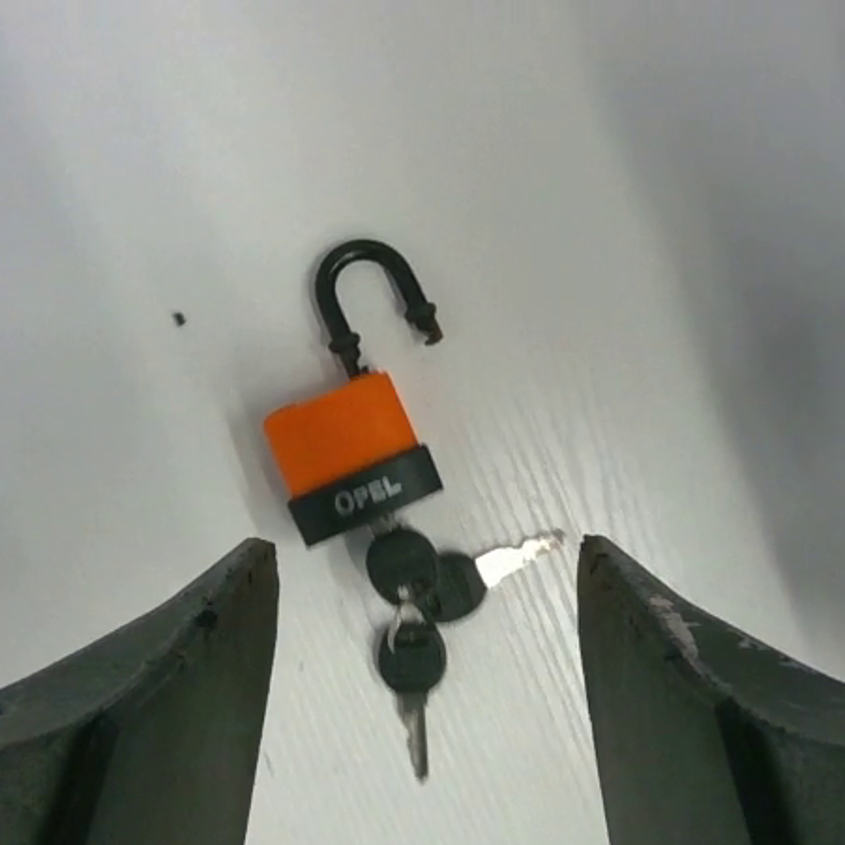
In image terms, the vertical direction the orange padlock must move to reach the black shackle is up.
Best lateral move for the gripper to clear the orange padlock: right.
Sliding the black shackle over to the key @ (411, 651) would move it in the image in this vertical direction: down.
The black shackle is out of line with the gripper, and to fix that it must be moved in the image to the right.
